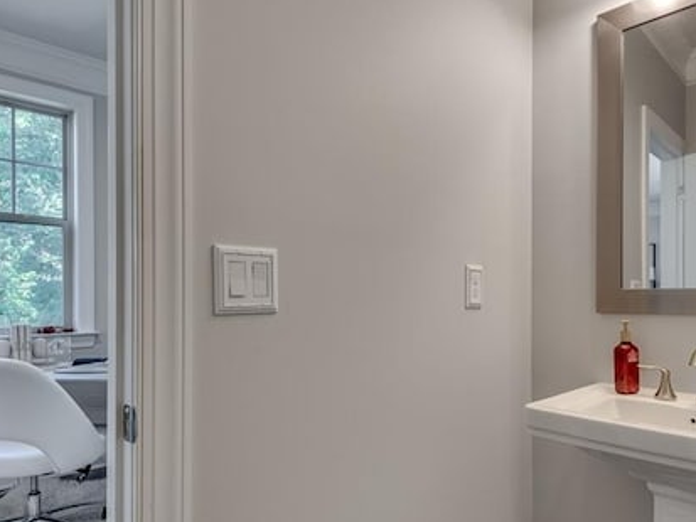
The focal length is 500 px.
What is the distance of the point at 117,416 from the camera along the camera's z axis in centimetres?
85

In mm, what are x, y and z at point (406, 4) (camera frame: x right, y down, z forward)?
(156, -643, 1306)

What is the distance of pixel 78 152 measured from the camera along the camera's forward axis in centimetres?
350

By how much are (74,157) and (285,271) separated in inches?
120

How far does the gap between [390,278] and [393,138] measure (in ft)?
1.13

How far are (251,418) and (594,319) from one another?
108cm

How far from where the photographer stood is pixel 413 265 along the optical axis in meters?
1.28

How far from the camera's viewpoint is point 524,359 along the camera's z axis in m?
1.61

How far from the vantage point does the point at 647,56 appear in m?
1.44

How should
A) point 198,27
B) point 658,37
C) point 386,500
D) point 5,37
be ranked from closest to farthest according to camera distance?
1. point 198,27
2. point 386,500
3. point 658,37
4. point 5,37

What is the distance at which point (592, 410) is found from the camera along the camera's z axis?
1212mm

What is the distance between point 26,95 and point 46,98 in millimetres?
103

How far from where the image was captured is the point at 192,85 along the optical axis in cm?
91

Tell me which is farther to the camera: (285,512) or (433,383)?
(433,383)

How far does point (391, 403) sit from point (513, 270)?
2.15 feet

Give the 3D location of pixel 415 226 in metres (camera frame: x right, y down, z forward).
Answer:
(0.18, -0.09, 1.29)

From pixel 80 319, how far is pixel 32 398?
1.45 m

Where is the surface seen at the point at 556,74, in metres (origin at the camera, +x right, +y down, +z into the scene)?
(0.69, -0.61, 1.63)

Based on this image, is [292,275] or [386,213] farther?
[386,213]

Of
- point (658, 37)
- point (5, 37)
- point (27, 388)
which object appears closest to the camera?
point (658, 37)

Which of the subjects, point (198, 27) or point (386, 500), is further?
point (386, 500)

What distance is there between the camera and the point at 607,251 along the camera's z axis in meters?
1.44

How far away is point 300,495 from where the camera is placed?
1015 millimetres
